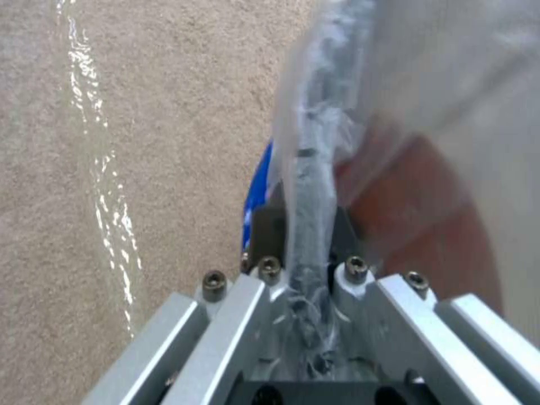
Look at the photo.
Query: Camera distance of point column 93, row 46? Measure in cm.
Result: 35
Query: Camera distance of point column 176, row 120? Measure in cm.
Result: 35
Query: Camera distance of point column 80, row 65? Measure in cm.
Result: 34
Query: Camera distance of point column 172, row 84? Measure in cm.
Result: 36
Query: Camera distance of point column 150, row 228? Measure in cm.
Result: 31
